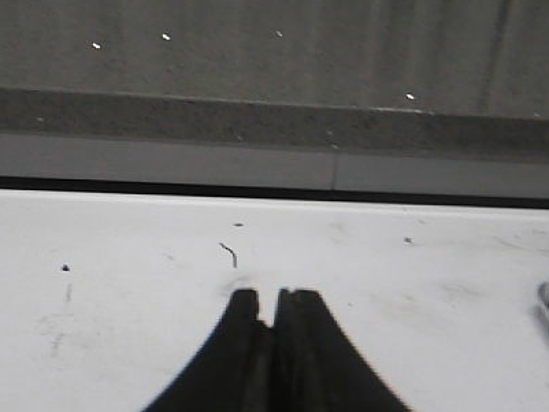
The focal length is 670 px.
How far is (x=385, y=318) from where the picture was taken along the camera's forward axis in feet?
1.601

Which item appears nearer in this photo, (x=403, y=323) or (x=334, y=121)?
(x=403, y=323)

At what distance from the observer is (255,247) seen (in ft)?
1.812

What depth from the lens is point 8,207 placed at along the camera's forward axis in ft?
1.885

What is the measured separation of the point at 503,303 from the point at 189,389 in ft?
1.548

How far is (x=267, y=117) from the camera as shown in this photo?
0.575 metres

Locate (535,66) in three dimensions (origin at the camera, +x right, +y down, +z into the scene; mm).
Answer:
(276, -147, 704)

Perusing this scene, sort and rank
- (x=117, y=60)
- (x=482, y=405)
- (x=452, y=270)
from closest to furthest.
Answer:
(x=482, y=405) < (x=452, y=270) < (x=117, y=60)

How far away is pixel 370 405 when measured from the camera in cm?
8.0

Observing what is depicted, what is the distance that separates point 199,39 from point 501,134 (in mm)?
316

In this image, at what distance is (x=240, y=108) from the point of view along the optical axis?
570 millimetres

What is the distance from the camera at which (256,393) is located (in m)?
0.087

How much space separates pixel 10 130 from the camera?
57.4 centimetres

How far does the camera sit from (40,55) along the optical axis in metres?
0.614

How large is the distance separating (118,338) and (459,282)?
0.866ft

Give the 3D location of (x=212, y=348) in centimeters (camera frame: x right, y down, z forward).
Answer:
(-0.9, 2.0, 9.7)

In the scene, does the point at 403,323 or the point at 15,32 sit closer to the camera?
the point at 403,323

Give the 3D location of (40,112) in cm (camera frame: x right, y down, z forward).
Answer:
(-19.6, -7.8, 56.5)

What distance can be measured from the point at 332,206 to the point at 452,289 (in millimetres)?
143

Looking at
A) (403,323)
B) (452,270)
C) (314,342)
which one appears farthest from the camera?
(452,270)

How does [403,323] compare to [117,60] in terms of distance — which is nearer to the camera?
[403,323]

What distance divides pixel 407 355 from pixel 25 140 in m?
0.364

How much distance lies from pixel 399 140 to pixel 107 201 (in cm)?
26.3
